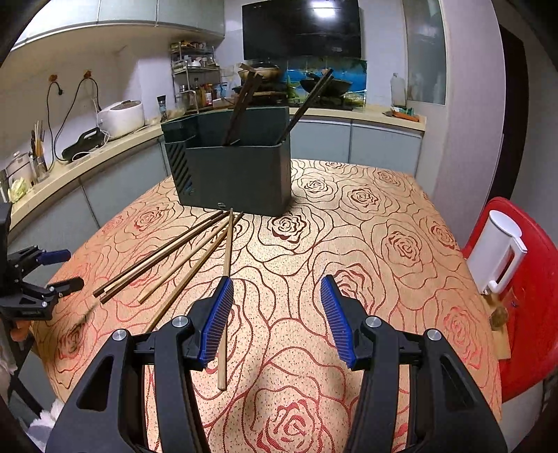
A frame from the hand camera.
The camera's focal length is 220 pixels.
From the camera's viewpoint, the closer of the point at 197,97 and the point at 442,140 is the point at 442,140.
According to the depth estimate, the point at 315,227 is 0.309 m from the camera.
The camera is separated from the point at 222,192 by 0.340 m.
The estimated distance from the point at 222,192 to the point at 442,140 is 0.848 m.
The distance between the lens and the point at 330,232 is 0.299 m.
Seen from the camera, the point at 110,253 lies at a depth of 0.273 m.
